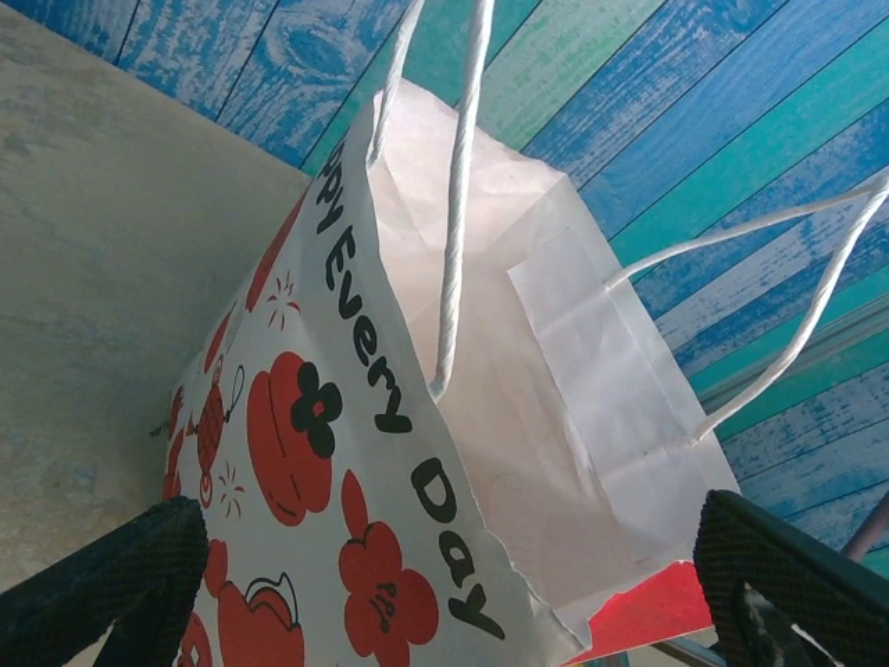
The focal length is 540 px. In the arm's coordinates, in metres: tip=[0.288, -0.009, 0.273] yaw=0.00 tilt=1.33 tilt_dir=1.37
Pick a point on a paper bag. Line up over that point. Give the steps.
Paper bag: at (318, 460)
Spot straight below the gripper: below the image
Gap right in the image ~ 0.001 m
Gap up in the image ~ 0.046 m
Image right, in the arm's axes = (cos(yaw), sin(yaw)) = (cos(0.00), sin(0.00)) = (1.000, 0.000)
Image up, in the arm's axes = (-sin(yaw), cos(yaw)) = (0.000, 1.000)
Move = gap right * image right + gap up * image up = 0.001 * (1.000, 0.000) + 0.046 * (0.000, 1.000) = (0.001, 0.046) m
New position = tip + move = (0.288, -0.009) + (0.001, 0.046) = (0.289, 0.037) m
Distance to move = sqrt(0.001**2 + 0.046**2) = 0.046 m
Lined up before moving (within 0.02 m)? 0.046 >= 0.02, so no
